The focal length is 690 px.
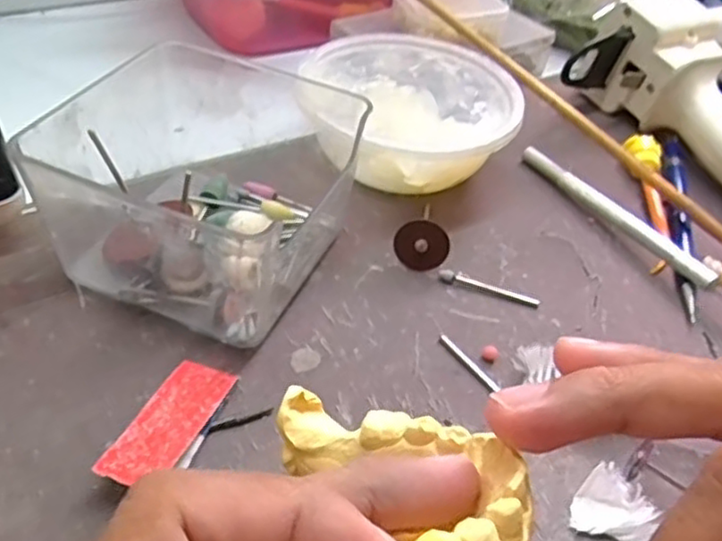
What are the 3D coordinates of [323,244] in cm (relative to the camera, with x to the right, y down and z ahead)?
(-1.6, -1.1, 28.9)

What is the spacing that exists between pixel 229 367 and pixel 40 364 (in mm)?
64

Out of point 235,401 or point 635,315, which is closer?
point 235,401

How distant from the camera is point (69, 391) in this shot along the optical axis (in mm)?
231

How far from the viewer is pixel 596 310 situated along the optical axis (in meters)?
0.283

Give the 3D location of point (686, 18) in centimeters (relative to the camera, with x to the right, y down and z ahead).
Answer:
(18.2, -14.1, 38.5)

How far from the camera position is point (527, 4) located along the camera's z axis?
45.8 centimetres

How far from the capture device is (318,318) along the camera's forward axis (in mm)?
266

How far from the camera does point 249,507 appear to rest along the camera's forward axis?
0.110m

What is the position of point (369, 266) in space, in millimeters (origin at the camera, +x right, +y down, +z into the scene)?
(4, -2, 289)

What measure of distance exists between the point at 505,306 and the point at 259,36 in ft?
0.794

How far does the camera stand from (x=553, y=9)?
45.2 centimetres

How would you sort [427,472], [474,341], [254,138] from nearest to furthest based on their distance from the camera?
1. [427,472]
2. [474,341]
3. [254,138]

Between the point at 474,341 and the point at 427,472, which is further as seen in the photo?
the point at 474,341

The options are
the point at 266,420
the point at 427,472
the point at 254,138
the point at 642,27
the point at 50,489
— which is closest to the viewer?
the point at 427,472

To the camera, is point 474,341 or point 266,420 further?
point 474,341

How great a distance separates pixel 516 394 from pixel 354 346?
0.125 m

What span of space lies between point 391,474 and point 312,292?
0.484 feet

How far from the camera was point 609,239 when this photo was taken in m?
0.321

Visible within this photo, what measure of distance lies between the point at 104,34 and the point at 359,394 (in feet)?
1.052

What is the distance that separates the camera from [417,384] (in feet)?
0.812

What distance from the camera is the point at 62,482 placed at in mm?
208

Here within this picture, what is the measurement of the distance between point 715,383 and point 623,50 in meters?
0.302
